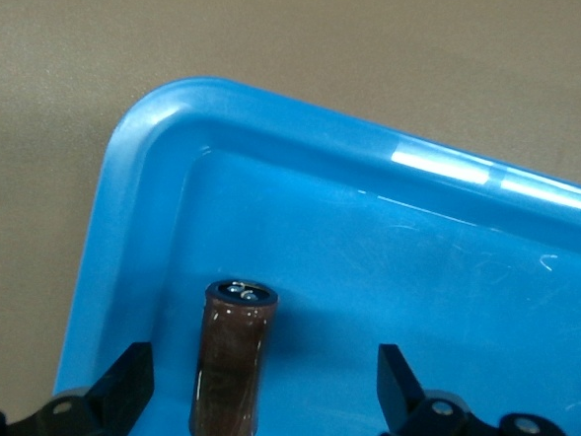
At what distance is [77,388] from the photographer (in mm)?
143

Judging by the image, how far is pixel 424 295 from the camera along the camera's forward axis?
0.17m

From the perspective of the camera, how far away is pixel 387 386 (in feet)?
0.44

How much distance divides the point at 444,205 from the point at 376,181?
32mm

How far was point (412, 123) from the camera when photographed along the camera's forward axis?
0.16m

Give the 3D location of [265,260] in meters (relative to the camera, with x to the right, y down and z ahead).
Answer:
(-0.011, 0.019, 0.168)

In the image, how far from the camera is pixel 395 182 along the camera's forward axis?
14.7 centimetres

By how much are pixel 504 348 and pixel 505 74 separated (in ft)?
0.40

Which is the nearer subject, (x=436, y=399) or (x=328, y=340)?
(x=436, y=399)

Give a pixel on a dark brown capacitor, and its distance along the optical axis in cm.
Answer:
[233, 364], 14.5 cm

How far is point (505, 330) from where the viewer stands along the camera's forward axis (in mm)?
174

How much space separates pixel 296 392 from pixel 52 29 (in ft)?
0.62

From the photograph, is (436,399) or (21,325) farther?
(21,325)

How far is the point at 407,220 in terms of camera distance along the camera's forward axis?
0.547ft

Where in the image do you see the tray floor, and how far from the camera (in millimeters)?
[385, 256], 169 millimeters

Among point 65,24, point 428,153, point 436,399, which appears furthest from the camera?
point 65,24

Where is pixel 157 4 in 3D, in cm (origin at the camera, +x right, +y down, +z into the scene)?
(-5.5, -8.7, 15.6)

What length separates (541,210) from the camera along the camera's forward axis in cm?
13.8

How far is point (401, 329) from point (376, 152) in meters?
0.09
